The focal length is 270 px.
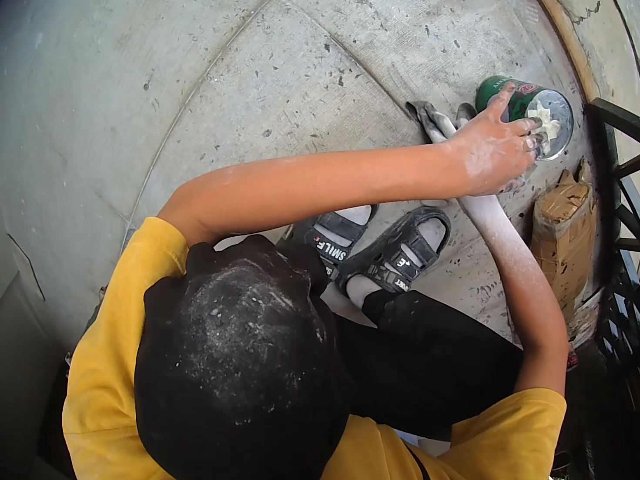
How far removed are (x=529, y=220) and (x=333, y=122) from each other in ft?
1.544

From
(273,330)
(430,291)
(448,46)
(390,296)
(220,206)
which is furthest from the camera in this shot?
(430,291)

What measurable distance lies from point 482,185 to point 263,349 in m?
0.233

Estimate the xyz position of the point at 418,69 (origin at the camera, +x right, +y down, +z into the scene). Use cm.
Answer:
(14.3, -25.5, 32.0)

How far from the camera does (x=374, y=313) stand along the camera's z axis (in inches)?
18.31

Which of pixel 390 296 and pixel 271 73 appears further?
pixel 390 296

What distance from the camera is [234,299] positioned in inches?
4.16

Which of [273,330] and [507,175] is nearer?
[273,330]

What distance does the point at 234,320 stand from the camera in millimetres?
97

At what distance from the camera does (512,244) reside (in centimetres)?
28.9

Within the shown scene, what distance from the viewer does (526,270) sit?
26.6 centimetres

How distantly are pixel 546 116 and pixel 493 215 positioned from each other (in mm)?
160

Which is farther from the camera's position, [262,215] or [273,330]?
[262,215]

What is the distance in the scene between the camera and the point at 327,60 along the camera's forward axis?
1.066 feet

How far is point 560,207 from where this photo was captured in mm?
352

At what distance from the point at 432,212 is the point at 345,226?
160mm

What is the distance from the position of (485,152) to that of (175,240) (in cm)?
26.7

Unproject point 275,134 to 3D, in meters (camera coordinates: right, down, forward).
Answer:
(-0.074, -0.169, 0.402)

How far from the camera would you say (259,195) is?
20.3 cm

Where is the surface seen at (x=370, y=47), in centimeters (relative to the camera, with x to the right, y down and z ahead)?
(6.8, -27.8, 30.8)

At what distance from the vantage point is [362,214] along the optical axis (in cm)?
45.2

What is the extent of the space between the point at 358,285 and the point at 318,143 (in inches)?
10.75

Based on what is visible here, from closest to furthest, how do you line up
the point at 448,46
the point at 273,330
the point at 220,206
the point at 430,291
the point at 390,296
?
the point at 273,330, the point at 220,206, the point at 448,46, the point at 390,296, the point at 430,291
